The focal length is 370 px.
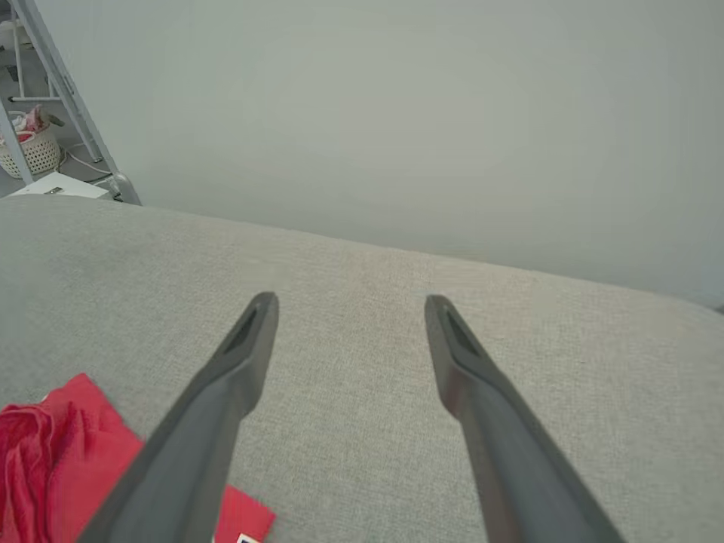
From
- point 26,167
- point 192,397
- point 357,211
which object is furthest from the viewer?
point 26,167

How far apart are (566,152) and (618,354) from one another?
266mm

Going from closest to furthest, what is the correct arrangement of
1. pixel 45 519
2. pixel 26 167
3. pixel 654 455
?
pixel 45 519 < pixel 654 455 < pixel 26 167

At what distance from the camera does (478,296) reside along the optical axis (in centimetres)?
39.4

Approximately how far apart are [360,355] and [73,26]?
74.2 centimetres

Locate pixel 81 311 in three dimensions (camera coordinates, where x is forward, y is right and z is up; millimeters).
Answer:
(360, -290, -42)

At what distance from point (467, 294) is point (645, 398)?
16.9 centimetres

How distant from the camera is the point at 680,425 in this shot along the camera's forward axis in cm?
29.7

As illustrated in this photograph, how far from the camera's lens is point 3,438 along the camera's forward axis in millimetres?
227

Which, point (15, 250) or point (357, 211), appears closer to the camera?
point (15, 250)

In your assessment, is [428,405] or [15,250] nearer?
[428,405]

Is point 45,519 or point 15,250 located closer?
point 45,519

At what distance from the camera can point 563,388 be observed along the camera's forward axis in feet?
1.034

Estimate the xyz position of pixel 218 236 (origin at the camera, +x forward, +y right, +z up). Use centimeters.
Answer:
(46.3, -18.5, 4.4)

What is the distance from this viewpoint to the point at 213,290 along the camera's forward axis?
383 mm

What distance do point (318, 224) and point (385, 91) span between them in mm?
287

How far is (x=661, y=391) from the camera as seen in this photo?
1.044ft

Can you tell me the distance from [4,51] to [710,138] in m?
3.413

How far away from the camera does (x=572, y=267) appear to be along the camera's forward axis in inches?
23.42

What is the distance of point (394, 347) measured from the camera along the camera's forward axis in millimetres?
338

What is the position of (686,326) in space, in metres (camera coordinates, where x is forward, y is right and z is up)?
(0.378, 0.321, -0.055)

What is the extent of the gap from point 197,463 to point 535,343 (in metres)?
0.345

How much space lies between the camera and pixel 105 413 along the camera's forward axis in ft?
0.912
